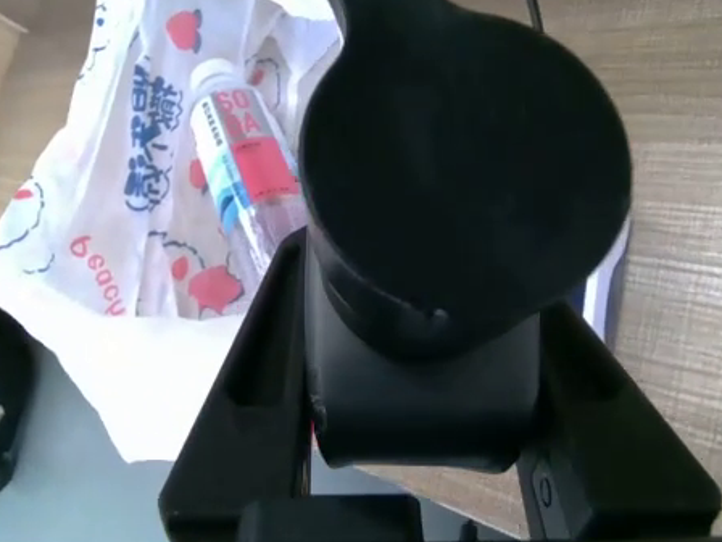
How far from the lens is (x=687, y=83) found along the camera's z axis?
9.53 inches

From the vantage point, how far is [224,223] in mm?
303

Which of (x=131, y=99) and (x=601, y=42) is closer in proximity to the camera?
(x=601, y=42)

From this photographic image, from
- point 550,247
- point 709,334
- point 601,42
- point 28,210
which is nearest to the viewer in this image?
point 550,247

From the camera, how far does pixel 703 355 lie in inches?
8.07

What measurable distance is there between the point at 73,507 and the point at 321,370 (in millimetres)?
1643

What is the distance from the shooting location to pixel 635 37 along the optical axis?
0.262 meters

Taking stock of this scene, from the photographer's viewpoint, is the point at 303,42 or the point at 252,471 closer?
the point at 252,471

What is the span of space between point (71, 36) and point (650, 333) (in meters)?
0.692

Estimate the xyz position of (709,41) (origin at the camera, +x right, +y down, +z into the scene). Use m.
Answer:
(0.161, -0.106, 0.243)

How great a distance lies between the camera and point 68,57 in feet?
1.995

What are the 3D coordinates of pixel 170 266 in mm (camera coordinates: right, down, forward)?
(-135, -3, 367)

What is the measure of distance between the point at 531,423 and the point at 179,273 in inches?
12.79

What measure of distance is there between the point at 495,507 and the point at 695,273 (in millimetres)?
129

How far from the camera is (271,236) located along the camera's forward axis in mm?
278

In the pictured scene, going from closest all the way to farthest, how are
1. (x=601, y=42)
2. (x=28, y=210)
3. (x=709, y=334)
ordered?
(x=709, y=334) → (x=601, y=42) → (x=28, y=210)

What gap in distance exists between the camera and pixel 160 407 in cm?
28.6

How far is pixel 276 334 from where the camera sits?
95 mm

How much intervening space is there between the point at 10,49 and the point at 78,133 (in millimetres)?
427

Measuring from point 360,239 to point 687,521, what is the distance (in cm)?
5.8

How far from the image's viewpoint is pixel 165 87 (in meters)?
0.362

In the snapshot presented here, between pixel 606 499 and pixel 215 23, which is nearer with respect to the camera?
pixel 606 499

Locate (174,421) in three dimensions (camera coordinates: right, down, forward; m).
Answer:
(-0.104, 0.084, 0.289)
